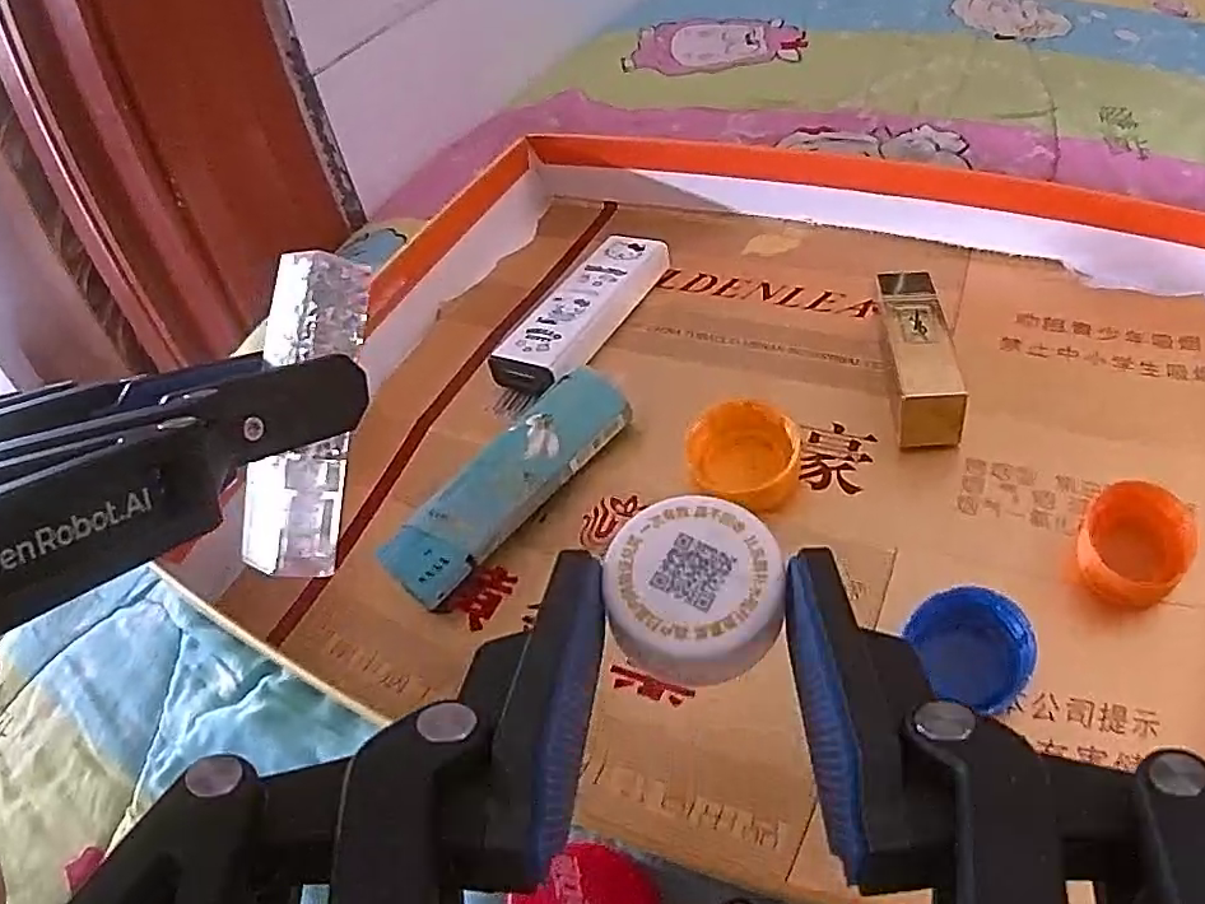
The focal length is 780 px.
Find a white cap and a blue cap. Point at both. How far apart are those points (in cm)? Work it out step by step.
White cap: pixel (696, 574), depth ≈ 12.1 cm
Blue cap: pixel (972, 638), depth ≈ 16.0 cm
Gap in the image plane ≈ 6.7 cm
Depth gap = 16.0 - 12.1 = 3.9 cm
Total distance = sqrt(gap in the image plane^2 + depth gap^2) = sqrt(6.7^2 + 3.9^2) = 7.8 cm
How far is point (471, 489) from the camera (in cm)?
20.3
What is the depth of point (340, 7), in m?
0.322
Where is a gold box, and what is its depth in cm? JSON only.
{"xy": [930, 396], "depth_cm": 19.5}
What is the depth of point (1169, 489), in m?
0.184
